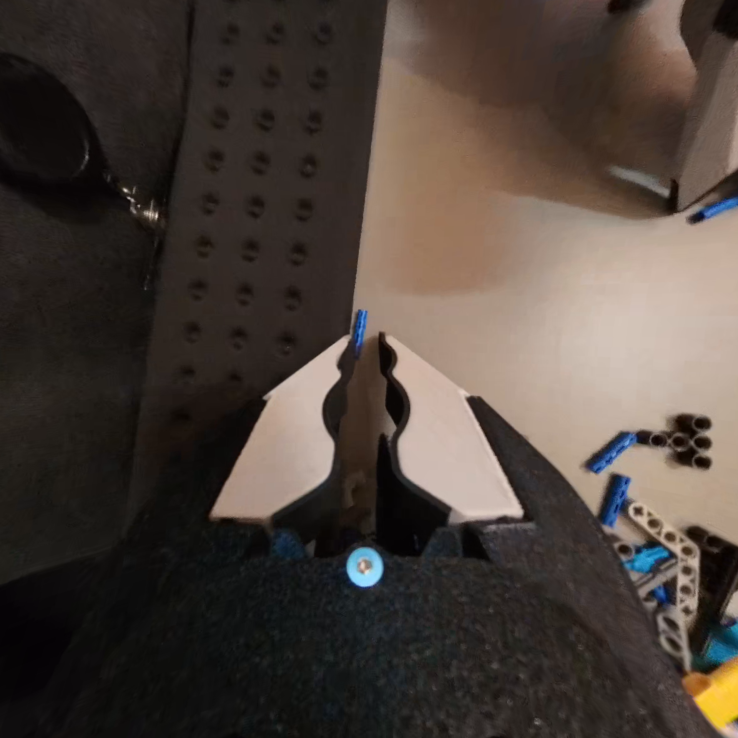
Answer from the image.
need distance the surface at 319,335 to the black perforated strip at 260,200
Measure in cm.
7.2 centimeters.
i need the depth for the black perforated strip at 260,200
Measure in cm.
15.0 centimeters.
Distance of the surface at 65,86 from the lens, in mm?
112 millimeters.
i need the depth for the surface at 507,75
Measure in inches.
6.1 inches.
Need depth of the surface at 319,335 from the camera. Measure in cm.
14.9 centimeters.
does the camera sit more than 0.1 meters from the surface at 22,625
Yes.
